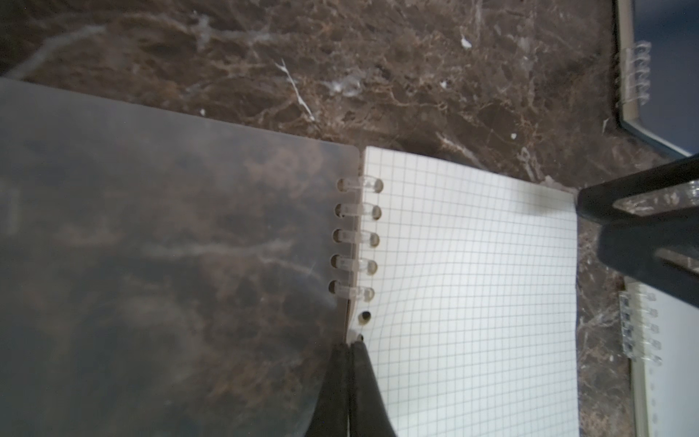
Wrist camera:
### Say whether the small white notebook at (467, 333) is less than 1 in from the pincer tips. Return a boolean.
false

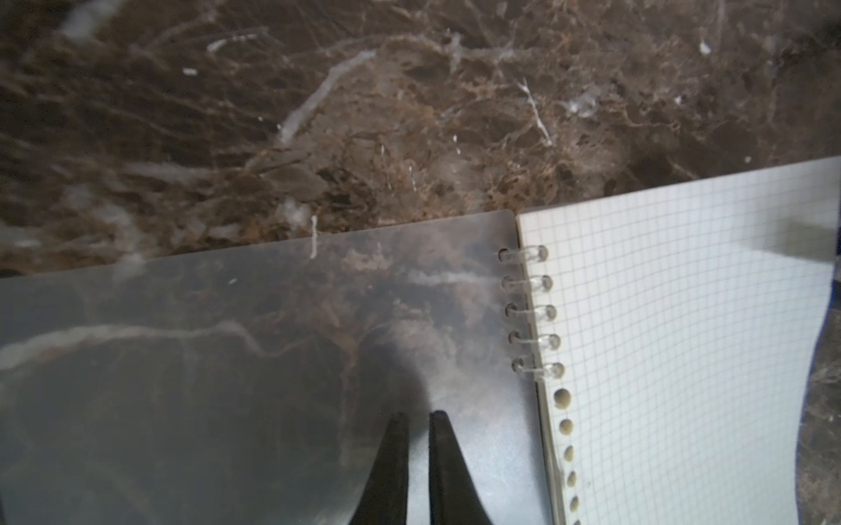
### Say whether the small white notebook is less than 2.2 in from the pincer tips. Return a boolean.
false

